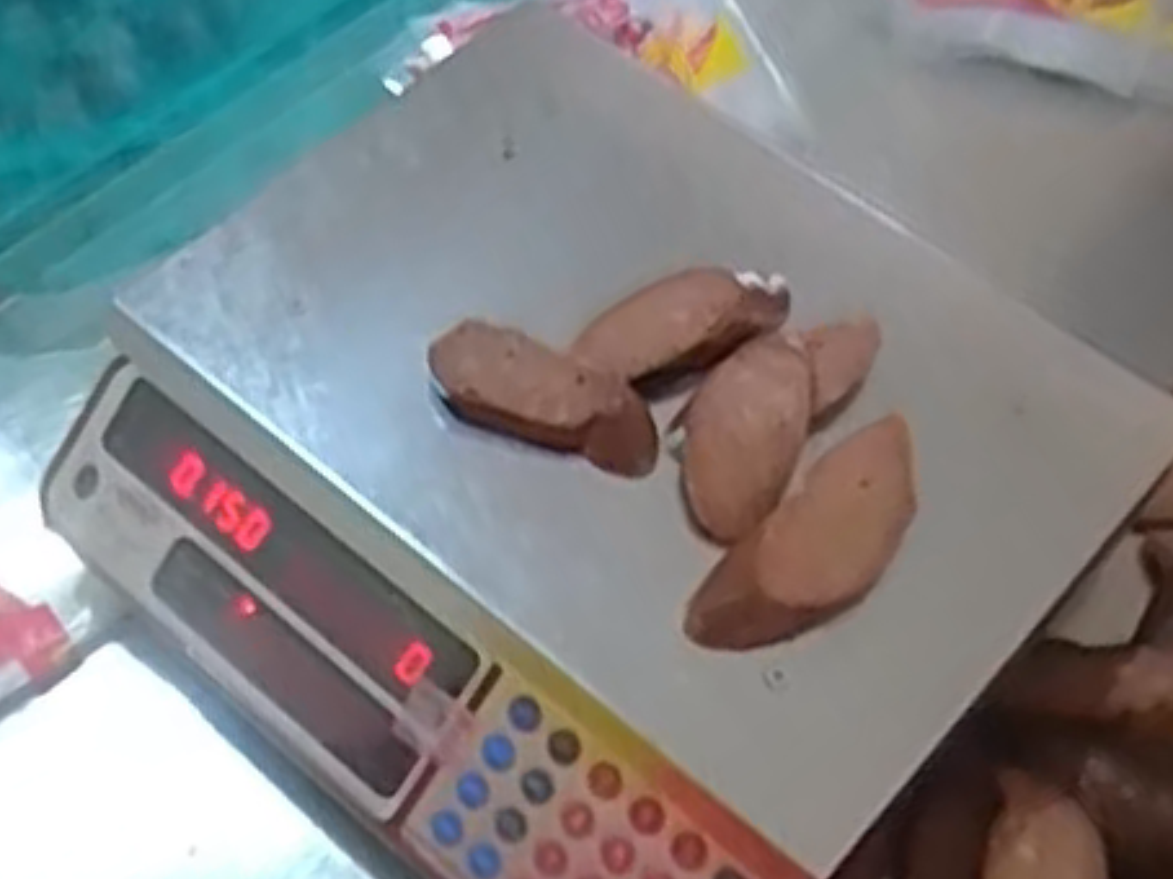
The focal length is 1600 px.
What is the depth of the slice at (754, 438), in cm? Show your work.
Edges: (791, 338), (701, 532)
Physical span ≈ 8.0 cm
Span in the image = sqrt((791 - 701)^2 + (532 - 338)^2) = 214 px
Depth = focal length * physical span / span in the image = 1600 * 8.0 / 214 = 59.8 cm
